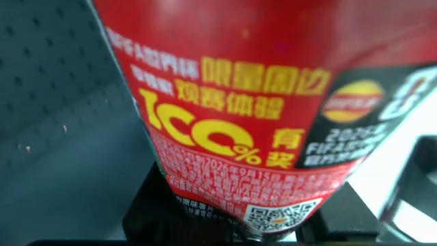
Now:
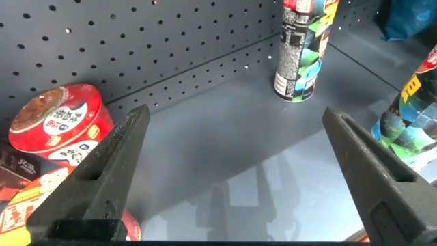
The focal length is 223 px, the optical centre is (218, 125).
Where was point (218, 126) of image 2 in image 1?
[95, 172]
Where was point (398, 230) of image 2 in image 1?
on the gripper
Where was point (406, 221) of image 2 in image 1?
on the gripper
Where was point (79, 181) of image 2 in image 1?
on the gripper
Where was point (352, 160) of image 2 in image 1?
on the gripper
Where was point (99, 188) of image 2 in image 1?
on the gripper
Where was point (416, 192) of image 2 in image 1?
on the gripper
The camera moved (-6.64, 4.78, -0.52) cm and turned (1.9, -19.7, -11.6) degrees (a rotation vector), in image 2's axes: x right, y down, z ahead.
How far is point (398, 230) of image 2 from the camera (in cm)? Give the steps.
Match in image 1: it moves with the camera, so can't triangulate
Depth ~ 7.0 cm
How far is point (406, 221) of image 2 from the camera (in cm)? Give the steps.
Match in image 1: it moves with the camera, so can't triangulate
Depth ~ 6.7 cm
